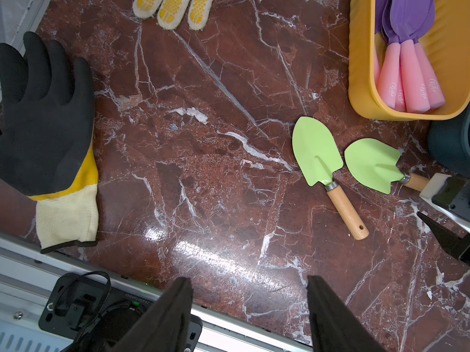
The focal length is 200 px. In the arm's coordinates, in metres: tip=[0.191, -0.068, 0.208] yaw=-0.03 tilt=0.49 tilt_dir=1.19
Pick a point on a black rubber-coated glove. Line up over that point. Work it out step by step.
Black rubber-coated glove: at (34, 116)
Going straight down, the gripper lands at: (224, 209)
Gap right in the picture ≈ -0.218 m
Gap up in the picture ≈ 0.114 m
Picture right, in the arm's axes = (cos(yaw), sin(yaw)) = (cos(-0.03), sin(-0.03)) = (1.000, -0.030)
Picture up, in the arm's axes = (-sin(yaw), cos(yaw)) = (0.030, 1.000)
Move = gap right × picture right + gap up × picture up = -0.218 × (1.000, -0.030) + 0.114 × (0.030, 1.000) = (-0.215, 0.121) m
Target = tip + move = (0.191, -0.068) + (-0.215, 0.121) = (-0.024, 0.053) m
Distance to move = √((-0.215)² + 0.121²) = 0.247 m
Lined up before moving (within 0.02 m)? 0.247 ≥ 0.02, so no
